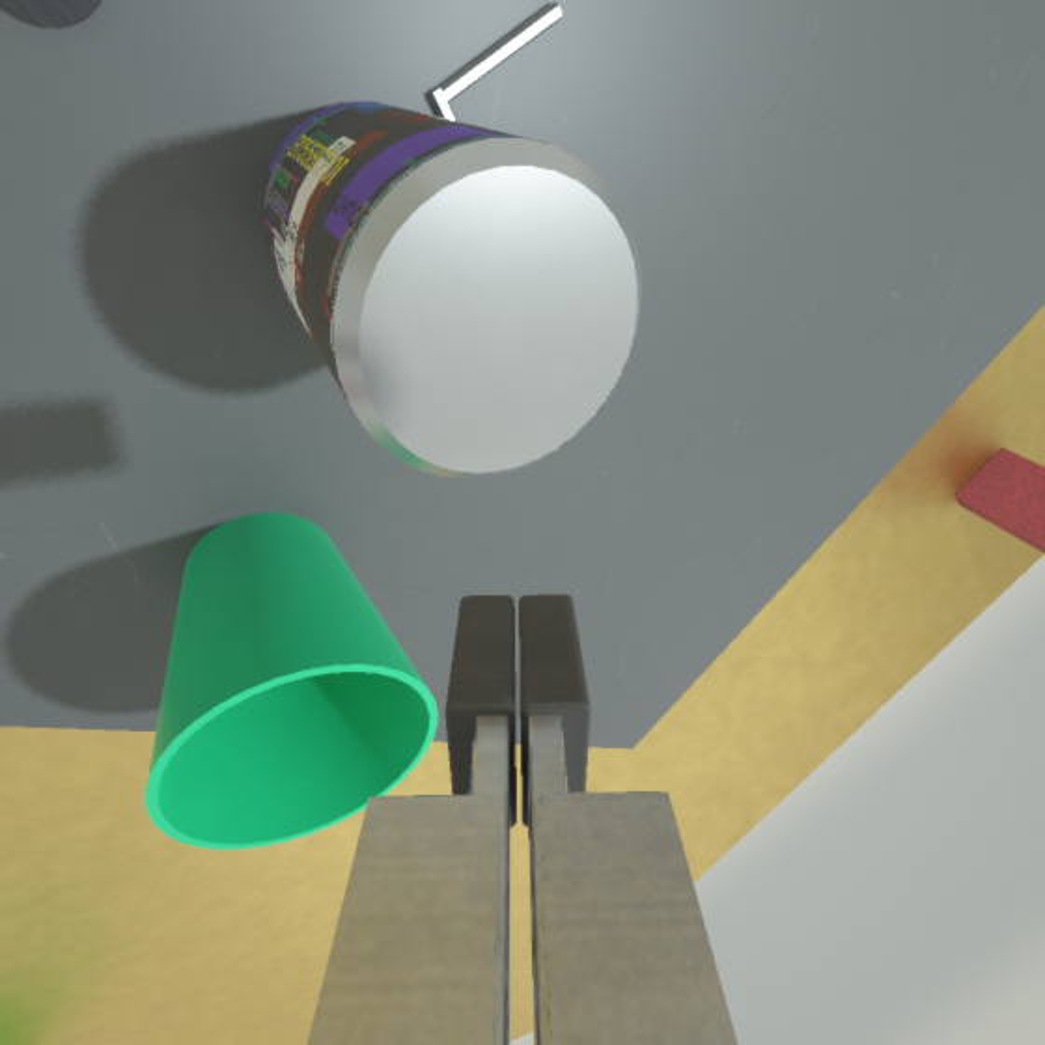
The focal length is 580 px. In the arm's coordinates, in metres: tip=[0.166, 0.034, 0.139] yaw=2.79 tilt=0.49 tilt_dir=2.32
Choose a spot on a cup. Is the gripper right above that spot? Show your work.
Cup: at (286, 736)
Going straight down, the gripper lands at: (326, 338)
Gap right in the image ≈ -0.057 m
Gap up in the image ≈ -0.134 m
Image right, in the arm's axes = (cos(yaw), sin(yaw)) = (cos(2.79), sin(2.79)) = (-0.939, 0.344)
Image up, in the arm's axes = (-sin(yaw), cos(yaw)) = (-0.344, -0.939)
Move = gap right · image right + gap up · image up = -0.057 · (-0.939, 0.344) + (-0.134) · (-0.344, -0.939) = (0.100, 0.106) m
Target = tip + move = (0.166, 0.034) + (0.100, 0.106) = (0.266, 0.140) m
Distance to move = √(0.100² + 0.106²) = 0.146 m
Lined up (within 0.02 m)? 0.146 ≥ 0.02, so no
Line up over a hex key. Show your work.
Hex key: at (491, 60)
Going straight down, the gripper lands at: (326, 338)
Gap right in the image ≈ 0.068 m
Gap up in the image ≈ 0.081 m
Image right, in the arm's axes = (cos(yaw), sin(yaw)) = (cos(2.79), sin(2.79)) = (-0.939, 0.344)
Image up, in the arm's axes = (-sin(yaw), cos(yaw)) = (-0.344, -0.939)
Move = gap right · image right + gap up · image up = 0.068 · (-0.939, 0.344) + 0.081 · (-0.344, -0.939) = (-0.092, -0.053) m
Target = tip + move = (0.166, 0.034) + (-0.092, -0.053) = (0.074, -0.019) m
Distance to move = √((-0.092)² + (-0.053)²) = 0.106 m
Lined up already (within 0.02 m)? 0.106 ≥ 0.02, so no
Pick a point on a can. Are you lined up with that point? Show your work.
Can: at (454, 282)
Going straight down, the gripper lands at: (326, 338)
Gap right in the image ≈ 0.012 m
Gap up in the image ≈ 0.049 m
Image right, in the arm's axes = (cos(yaw), sin(yaw)) = (cos(2.79), sin(2.79)) = (-0.939, 0.344)
Image up, in the arm's axes = (-sin(yaw), cos(yaw)) = (-0.344, -0.939)
Move = gap right · image right + gap up · image up = 0.012 · (-0.939, 0.344) + 0.049 · (-0.344, -0.939) = (-0.028, -0.042) m
Target = tip + move = (0.166, 0.034) + (-0.028, -0.042) = (0.138, -0.008) m
Distance to move = √((-0.028)² + (-0.042)²) = 0.050 m
Lined up (within 0.02 m)? 0.050 ≥ 0.02, so no
